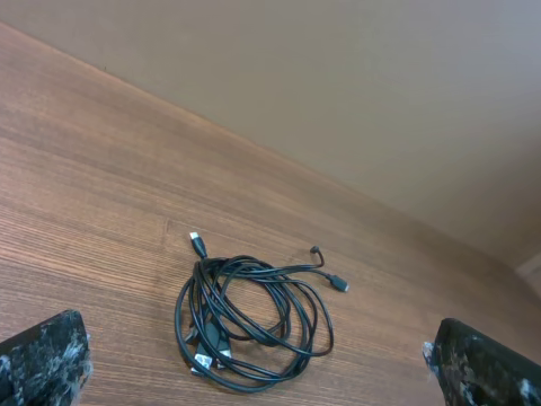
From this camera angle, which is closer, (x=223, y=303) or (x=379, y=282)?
(x=223, y=303)

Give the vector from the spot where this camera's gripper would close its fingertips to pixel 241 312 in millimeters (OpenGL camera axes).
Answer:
(-22, -59, -212)

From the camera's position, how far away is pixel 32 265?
251 millimetres

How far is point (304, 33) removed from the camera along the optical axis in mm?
542

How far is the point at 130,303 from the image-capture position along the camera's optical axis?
271 mm

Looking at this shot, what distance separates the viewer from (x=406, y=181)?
2.443 ft

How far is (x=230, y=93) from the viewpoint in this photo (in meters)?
0.586

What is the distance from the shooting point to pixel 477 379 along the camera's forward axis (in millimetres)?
78

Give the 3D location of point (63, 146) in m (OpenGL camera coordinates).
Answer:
(-0.208, 0.057, -0.362)

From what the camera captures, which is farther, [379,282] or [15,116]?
[379,282]

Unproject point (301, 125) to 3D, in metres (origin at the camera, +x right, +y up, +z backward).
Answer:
(0.053, 0.134, -0.638)

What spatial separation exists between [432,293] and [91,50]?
62.7cm

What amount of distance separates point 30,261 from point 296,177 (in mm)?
440

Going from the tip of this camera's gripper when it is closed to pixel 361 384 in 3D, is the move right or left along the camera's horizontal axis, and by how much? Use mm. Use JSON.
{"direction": "right", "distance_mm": 87}

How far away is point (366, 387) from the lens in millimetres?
341

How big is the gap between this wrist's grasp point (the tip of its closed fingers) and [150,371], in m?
0.183

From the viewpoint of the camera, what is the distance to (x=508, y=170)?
2.497 feet

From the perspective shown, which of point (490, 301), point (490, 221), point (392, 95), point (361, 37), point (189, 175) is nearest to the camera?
point (189, 175)

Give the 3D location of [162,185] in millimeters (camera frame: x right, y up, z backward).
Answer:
(-120, 19, -404)

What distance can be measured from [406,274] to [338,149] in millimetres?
250

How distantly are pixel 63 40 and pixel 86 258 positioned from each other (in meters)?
0.385

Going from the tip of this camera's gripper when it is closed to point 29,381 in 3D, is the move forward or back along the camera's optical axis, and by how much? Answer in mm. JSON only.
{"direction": "back", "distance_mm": 23}

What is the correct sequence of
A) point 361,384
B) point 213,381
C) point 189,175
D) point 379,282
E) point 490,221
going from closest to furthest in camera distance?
point 213,381
point 361,384
point 189,175
point 379,282
point 490,221

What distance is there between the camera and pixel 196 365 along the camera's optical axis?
0.834 ft

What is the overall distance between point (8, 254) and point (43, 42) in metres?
0.387

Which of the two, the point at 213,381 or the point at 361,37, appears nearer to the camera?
the point at 213,381

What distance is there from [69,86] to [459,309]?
25.71 inches
